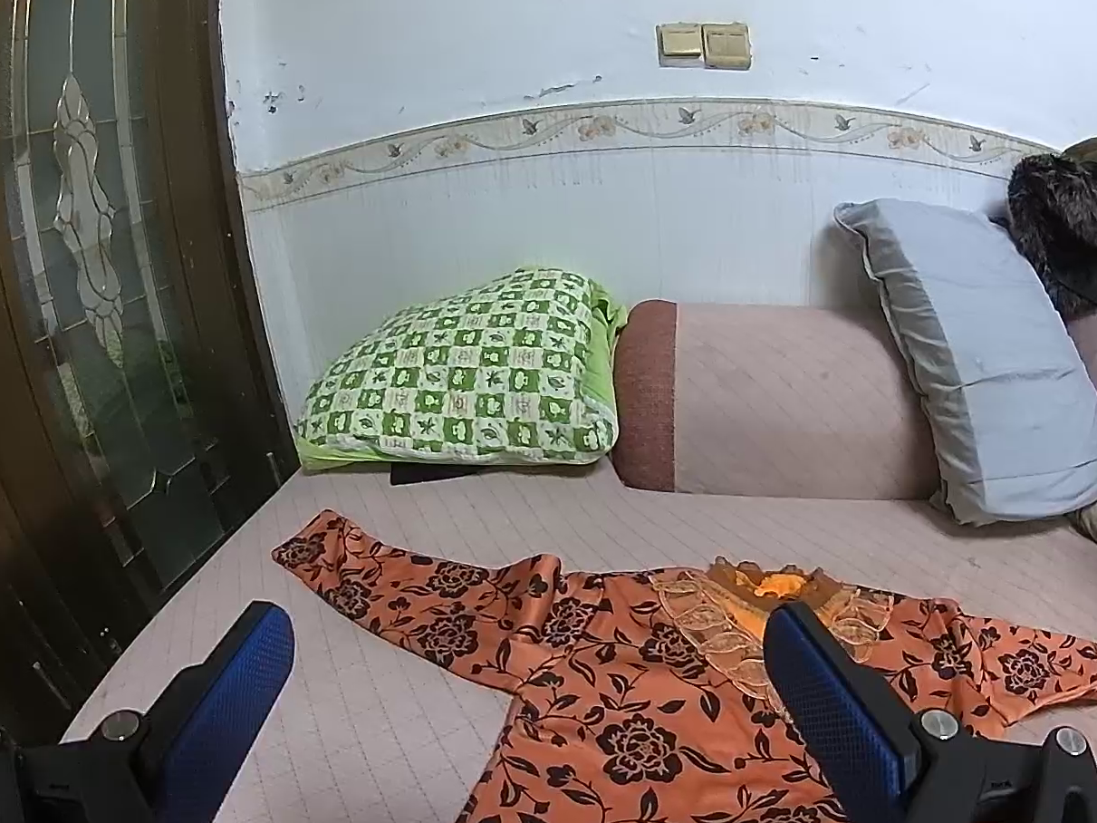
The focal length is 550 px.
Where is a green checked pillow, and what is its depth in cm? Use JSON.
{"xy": [499, 372], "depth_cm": 80.8}
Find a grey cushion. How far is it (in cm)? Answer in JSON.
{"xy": [962, 282], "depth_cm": 62.3}
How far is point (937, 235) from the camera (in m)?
0.67
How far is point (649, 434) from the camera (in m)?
0.81
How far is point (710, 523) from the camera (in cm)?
71.5
